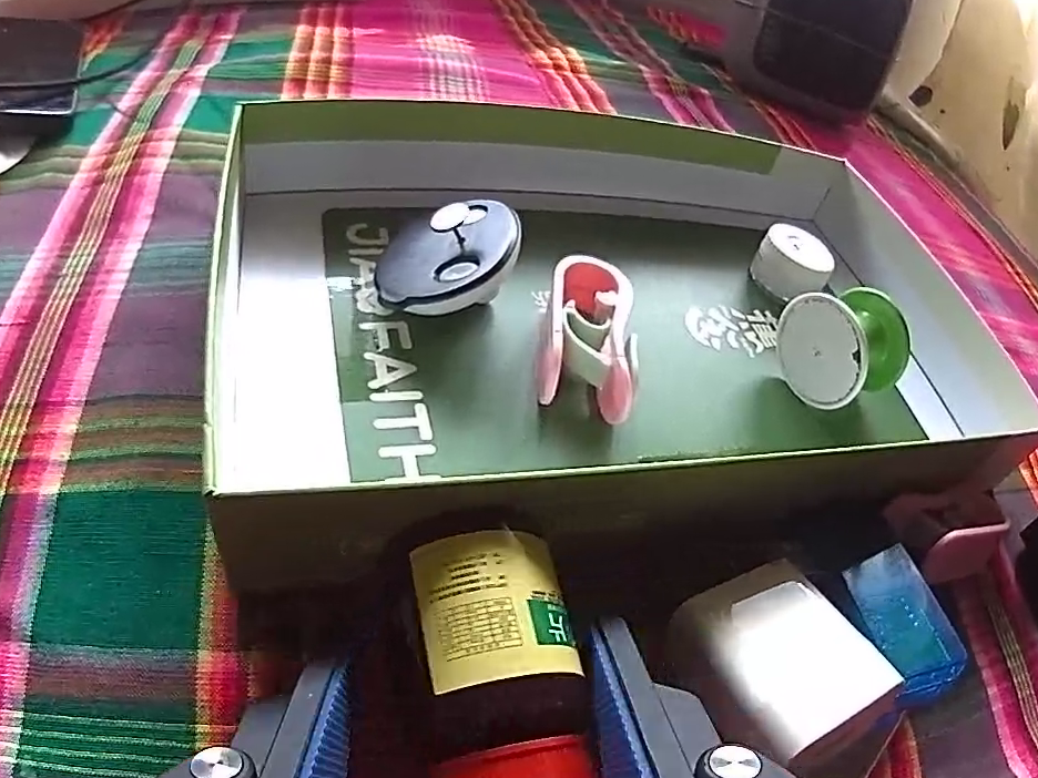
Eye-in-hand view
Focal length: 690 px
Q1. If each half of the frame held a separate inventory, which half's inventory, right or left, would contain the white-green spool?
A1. right

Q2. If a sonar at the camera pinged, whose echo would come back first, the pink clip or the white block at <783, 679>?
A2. the white block

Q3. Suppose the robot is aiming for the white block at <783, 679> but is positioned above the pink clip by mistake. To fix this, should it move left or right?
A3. right

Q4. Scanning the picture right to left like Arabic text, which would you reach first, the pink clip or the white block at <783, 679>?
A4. the white block

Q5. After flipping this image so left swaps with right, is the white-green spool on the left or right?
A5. left

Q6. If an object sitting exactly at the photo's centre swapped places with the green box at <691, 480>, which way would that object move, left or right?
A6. right

